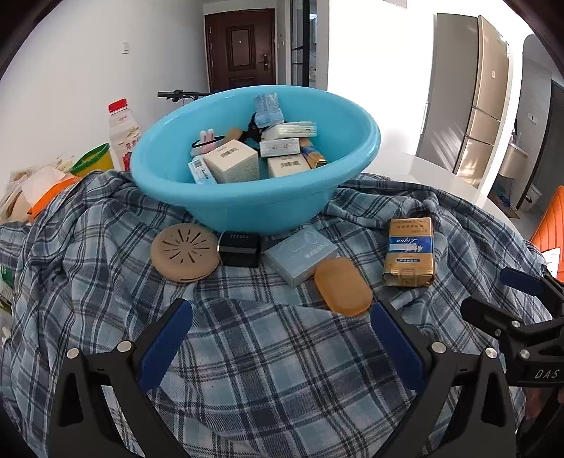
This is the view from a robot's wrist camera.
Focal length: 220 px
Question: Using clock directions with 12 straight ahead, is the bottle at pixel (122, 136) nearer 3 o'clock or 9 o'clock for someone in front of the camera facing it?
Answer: 3 o'clock

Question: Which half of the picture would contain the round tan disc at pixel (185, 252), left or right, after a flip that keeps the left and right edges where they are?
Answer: left

